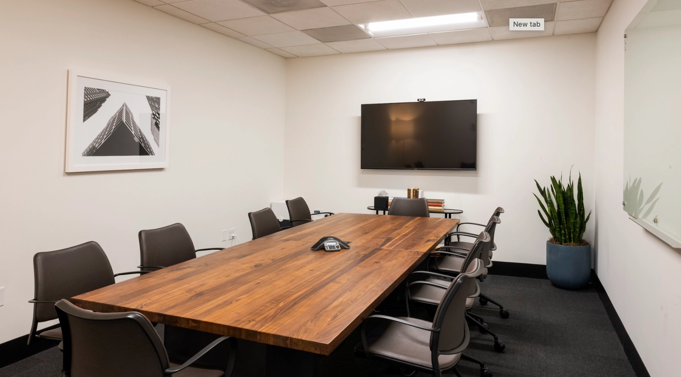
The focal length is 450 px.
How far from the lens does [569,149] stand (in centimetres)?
511

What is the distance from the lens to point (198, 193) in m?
4.94

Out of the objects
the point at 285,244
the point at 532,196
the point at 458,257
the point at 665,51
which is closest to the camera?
the point at 665,51

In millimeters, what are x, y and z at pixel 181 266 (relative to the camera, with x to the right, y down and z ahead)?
(-939, 457, 2625)

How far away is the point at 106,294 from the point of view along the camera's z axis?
209 cm

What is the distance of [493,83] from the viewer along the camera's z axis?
5395 millimetres

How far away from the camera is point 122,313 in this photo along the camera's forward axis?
1.49m

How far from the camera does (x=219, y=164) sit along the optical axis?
526 centimetres

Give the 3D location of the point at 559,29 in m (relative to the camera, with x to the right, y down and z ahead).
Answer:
(2.37, -1.72, 4.82)

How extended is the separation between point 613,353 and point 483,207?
251 cm

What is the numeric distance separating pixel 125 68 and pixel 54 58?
65cm

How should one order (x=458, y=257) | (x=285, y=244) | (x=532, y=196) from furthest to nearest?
(x=532, y=196) > (x=458, y=257) > (x=285, y=244)

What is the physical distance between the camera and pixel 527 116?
5266 mm

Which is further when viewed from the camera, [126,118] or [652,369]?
[126,118]

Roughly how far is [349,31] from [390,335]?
3731 mm

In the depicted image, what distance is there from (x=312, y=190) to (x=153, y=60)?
285cm

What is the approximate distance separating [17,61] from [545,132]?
16.8 feet

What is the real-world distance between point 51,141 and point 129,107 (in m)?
0.79

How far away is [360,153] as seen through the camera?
6121 millimetres

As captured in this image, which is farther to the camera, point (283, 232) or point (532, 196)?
point (532, 196)

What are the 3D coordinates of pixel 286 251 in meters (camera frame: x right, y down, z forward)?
(-0.36, 0.42, 2.98)

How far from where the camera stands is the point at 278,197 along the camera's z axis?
257 inches

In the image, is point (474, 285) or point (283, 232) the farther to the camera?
point (283, 232)
